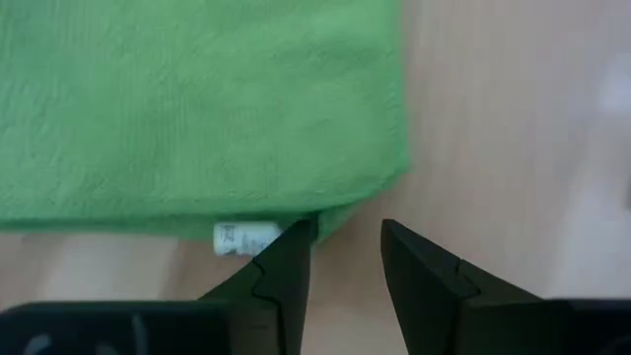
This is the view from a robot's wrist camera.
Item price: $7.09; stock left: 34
1. Looking at this photo, what's the depth of the spot at <242, 257>?
About 11.7 centimeters.
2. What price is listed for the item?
$7.09
3. Tell me the distance between the camera and the small white label at <243, 238>.
About 10.7 centimeters.
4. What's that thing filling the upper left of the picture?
A green cloth
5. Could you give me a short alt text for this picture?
A black robot gripper reaches toward the edge of a green cloth on a pale wooden surface.
6. I need to know if the spot at <600, 226> is closer than 20 centimeters to the camera. True or false?
True.
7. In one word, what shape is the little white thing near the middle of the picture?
Rectangular
